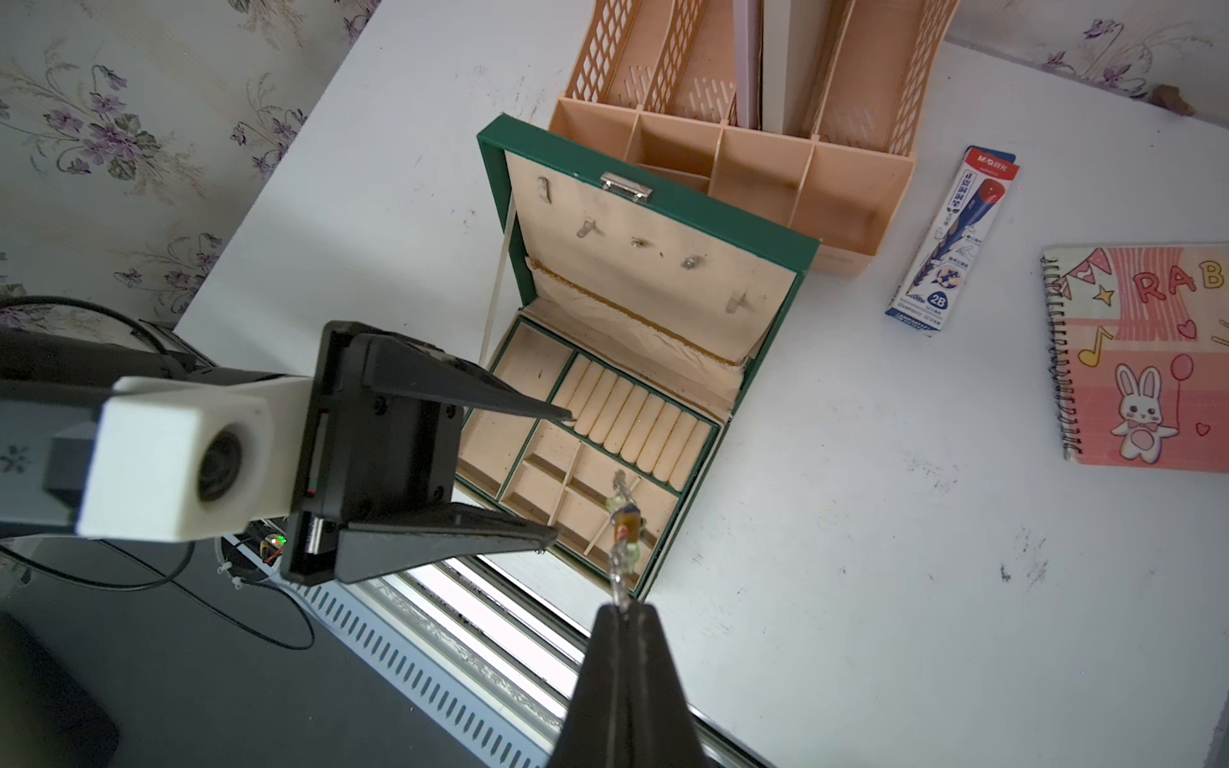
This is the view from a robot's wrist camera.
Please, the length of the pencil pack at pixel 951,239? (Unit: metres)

0.193 metres

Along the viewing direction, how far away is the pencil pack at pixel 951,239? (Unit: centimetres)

41.9 centimetres

